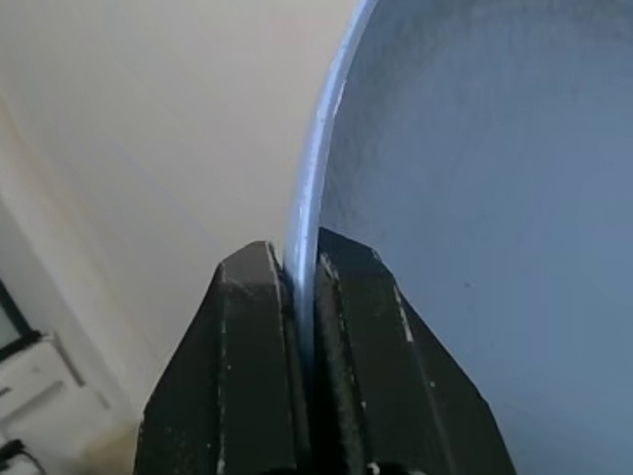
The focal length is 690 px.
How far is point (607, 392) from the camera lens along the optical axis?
0.472 feet

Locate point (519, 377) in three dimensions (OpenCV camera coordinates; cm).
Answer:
(3.7, 2.6, 13.2)

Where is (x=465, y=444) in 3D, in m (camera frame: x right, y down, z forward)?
(0.013, 0.019, 0.065)

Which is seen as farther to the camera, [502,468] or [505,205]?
[505,205]

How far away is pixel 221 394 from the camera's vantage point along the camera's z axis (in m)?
0.06

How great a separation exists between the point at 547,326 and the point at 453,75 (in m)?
0.05

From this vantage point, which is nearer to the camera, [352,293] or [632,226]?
[352,293]

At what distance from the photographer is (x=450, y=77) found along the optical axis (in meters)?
0.13

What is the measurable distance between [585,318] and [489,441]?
88mm

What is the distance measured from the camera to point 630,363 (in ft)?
0.49

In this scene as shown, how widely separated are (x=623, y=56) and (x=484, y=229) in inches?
2.47

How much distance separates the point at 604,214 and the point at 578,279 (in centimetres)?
1.9

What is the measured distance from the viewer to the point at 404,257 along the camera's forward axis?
124 mm

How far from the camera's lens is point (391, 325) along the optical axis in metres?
0.07

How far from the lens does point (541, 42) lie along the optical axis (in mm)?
149

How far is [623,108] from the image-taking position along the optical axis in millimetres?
165

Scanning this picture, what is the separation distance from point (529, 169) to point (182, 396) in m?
0.10

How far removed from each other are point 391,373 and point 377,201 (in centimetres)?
5.6

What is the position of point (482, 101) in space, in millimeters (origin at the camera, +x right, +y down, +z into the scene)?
(32, -27, 139)

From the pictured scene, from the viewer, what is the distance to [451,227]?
0.431ft

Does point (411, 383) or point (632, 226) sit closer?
point (411, 383)
